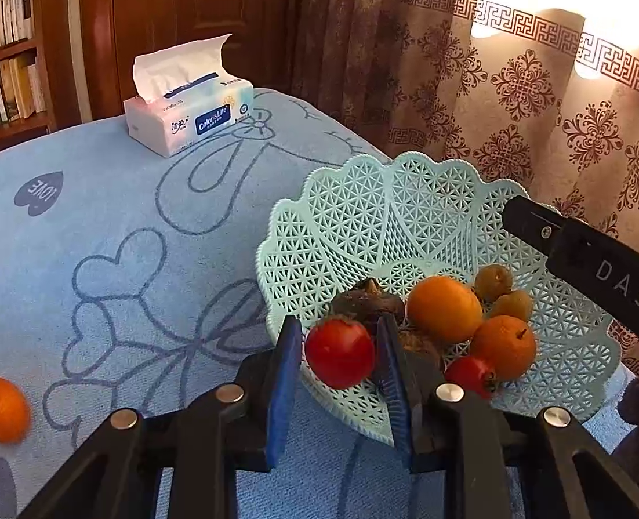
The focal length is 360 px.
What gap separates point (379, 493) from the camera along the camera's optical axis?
141mm

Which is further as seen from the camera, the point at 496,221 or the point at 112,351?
the point at 496,221

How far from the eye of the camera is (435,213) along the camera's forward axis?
0.260m

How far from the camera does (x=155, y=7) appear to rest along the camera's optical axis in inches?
34.95

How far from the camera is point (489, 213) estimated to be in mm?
248

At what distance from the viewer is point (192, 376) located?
0.178 m

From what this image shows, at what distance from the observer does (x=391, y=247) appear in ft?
0.833

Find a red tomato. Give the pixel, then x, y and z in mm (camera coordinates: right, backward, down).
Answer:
[339, 355], at (7, -122, 34)

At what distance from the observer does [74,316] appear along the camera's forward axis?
190 millimetres

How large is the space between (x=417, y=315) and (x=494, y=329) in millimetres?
45

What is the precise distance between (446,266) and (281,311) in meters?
0.138

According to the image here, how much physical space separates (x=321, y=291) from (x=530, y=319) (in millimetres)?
142

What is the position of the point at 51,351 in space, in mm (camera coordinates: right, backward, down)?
(-166, -170, 60)

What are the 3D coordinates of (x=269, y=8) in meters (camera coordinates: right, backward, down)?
(-0.187, -1.017, -0.868)

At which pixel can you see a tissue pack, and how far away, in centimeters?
[186, 112], 31.7 centimeters

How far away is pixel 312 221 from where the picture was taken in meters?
0.223

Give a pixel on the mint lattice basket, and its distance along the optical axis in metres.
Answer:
(400, 175), 0.255 metres

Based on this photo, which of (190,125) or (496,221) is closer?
(496,221)

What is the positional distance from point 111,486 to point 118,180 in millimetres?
308

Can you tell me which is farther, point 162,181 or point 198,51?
point 198,51
